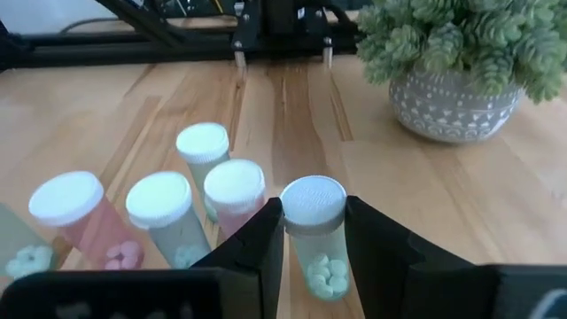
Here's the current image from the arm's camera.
the surface at (154, 123) depth value = 267 mm
viewer distance to the grey pot at (454, 108) = 196 mm
farther target (the surface at (450, 169), the white cap at (313, 232)) = The surface at (450, 169)
distance from camera to the surface at (400, 106) = 228 mm
